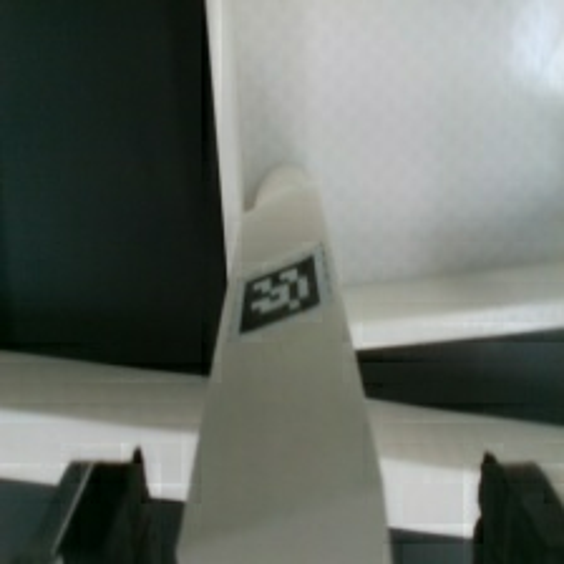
**Question:** What depth does the camera see the point at column 456, row 59 at? [m] Round it. Just the number.
**Answer:** 0.17

**Question:** What depth does the camera see the point at column 459, row 378 at? [m] Round it. Just the number.
**Answer:** 0.20

**Question:** What depth does the camera see the point at column 51, row 159 at? [m] Round it. Just the number.
**Answer:** 0.18

